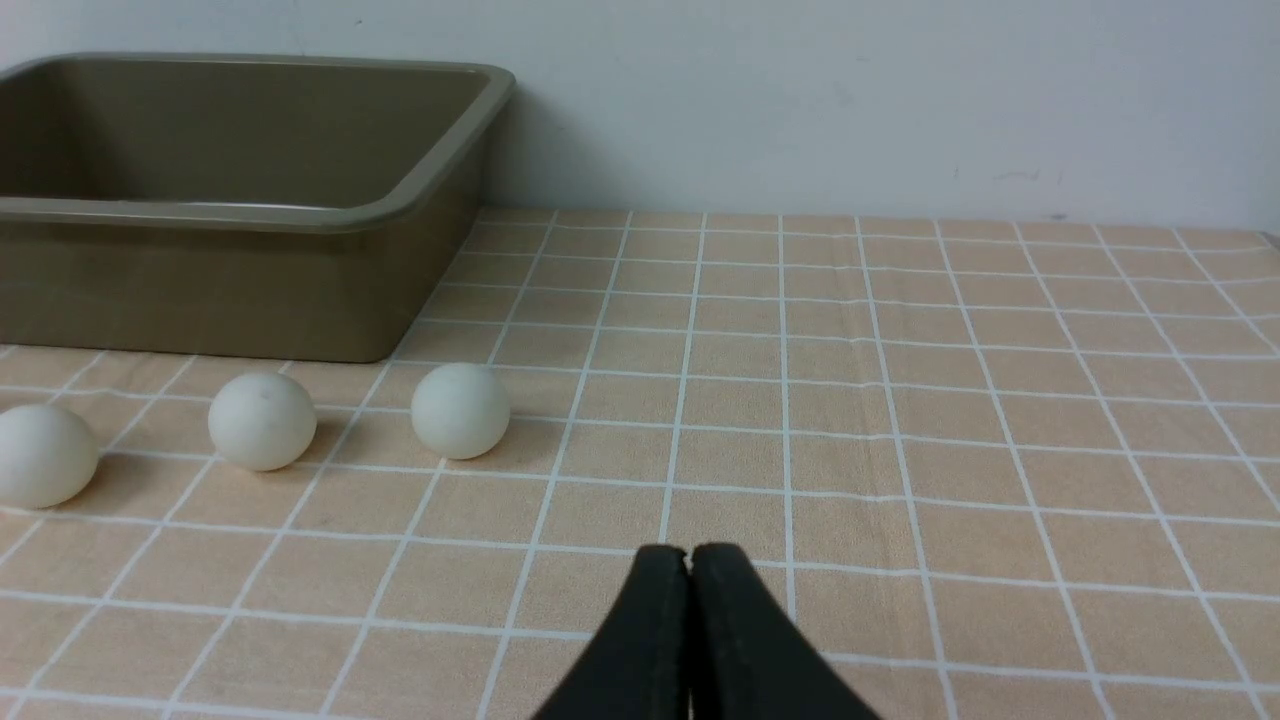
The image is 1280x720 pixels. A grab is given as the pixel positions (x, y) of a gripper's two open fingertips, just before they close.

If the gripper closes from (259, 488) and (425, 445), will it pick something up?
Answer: No

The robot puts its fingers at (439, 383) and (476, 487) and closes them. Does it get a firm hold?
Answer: No

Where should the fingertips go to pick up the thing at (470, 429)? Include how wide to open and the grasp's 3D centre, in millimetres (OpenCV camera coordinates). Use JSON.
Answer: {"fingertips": [[379, 452], [547, 420]], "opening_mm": 71, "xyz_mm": [-82, 25, 383]}

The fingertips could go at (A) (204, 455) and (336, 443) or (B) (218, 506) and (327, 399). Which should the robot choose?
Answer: A

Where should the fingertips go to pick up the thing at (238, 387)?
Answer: [[189, 443], [354, 453]]

